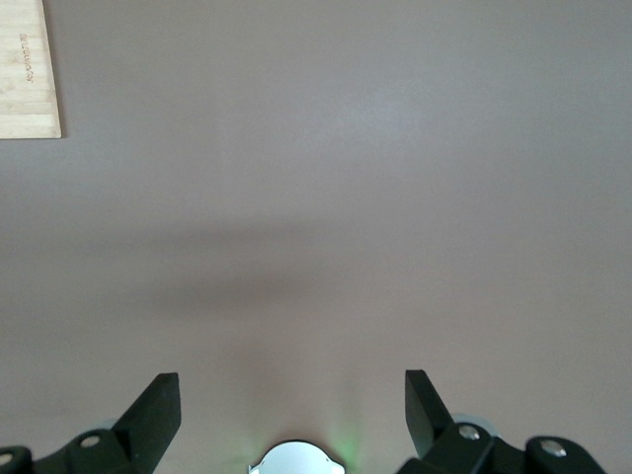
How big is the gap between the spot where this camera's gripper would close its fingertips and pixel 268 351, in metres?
0.561

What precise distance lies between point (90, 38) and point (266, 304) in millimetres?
518

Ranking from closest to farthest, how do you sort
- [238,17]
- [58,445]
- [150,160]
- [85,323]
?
[238,17] → [150,160] → [85,323] → [58,445]

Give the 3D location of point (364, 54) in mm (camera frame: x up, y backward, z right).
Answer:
(291, -602, 73)

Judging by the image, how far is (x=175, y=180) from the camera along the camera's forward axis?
64.1cm

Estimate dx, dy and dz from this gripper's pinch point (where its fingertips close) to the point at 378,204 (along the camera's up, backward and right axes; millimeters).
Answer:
(117, -484, 113)

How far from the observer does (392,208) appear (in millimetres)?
649

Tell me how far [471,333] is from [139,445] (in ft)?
2.206

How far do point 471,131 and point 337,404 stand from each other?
542mm

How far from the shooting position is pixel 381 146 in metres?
0.629

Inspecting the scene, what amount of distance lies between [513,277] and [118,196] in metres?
0.701

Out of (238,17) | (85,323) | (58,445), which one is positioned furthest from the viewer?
(58,445)

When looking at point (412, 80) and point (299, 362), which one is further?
point (299, 362)

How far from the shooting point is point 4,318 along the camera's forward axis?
0.688 meters

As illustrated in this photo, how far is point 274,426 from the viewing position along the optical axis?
0.729m

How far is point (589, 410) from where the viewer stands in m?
0.719

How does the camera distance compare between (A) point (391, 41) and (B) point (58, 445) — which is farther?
(B) point (58, 445)

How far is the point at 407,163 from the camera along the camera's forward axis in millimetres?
634

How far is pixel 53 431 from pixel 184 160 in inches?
23.11

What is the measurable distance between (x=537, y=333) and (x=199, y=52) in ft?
2.480

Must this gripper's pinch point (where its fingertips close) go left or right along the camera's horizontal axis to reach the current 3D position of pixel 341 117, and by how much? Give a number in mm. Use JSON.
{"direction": "right", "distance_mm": 48}

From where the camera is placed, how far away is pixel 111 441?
0.103 m

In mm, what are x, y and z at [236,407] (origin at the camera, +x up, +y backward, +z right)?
(-320, -721, -155)

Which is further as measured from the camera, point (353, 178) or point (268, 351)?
point (268, 351)

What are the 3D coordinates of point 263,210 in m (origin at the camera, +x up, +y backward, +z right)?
(0.047, -0.650, -0.094)

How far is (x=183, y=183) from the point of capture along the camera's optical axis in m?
0.642

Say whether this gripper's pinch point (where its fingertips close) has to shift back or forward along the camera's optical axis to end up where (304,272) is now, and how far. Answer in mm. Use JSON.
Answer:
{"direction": "forward", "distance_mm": 507}
